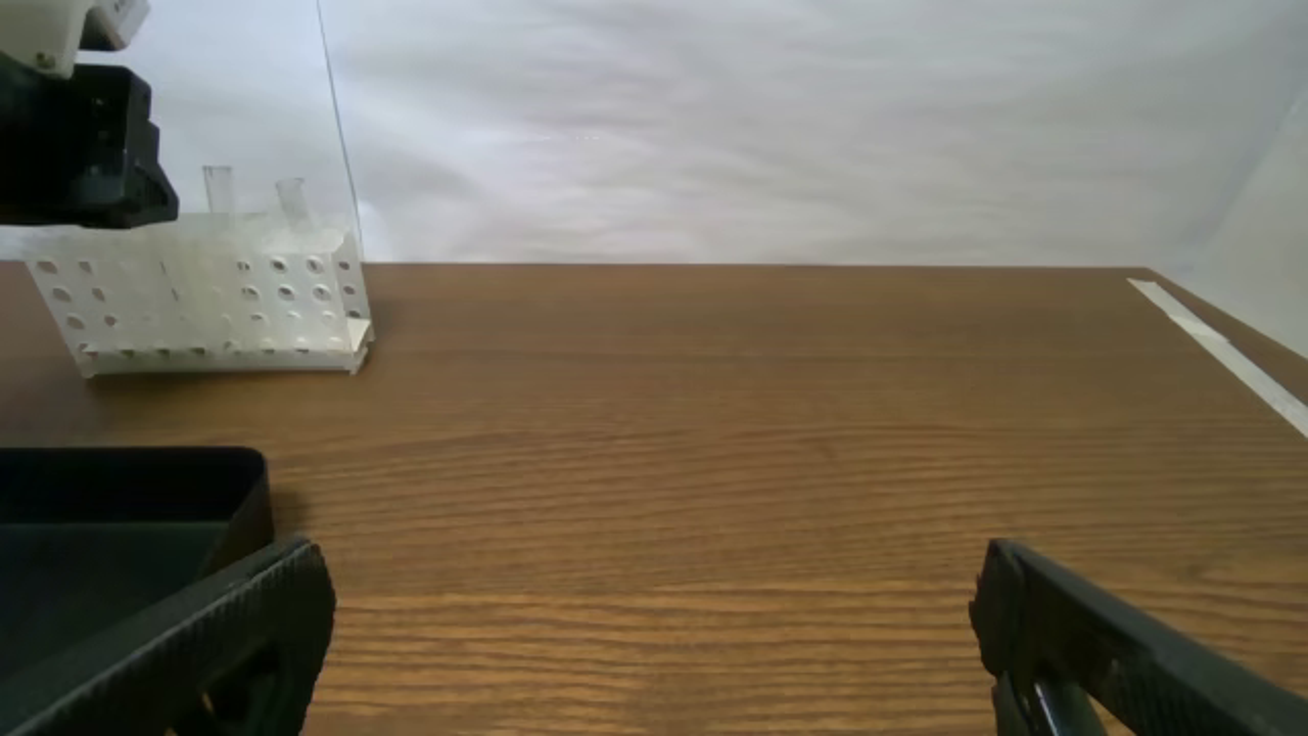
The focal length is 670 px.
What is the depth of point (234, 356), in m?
0.441
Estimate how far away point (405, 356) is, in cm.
47.3
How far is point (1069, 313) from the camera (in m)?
0.579
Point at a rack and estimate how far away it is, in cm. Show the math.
Location: (205, 297)
Opposite edges: (59, 332), (360, 272)
Span in the image = √((360 - 59)² + (332 - 272)²) = 307 px
Real span ≈ 19.3 cm
Depth = focal length × real span / span in the image = 670 × 19.3 / 307 = 42.1 cm
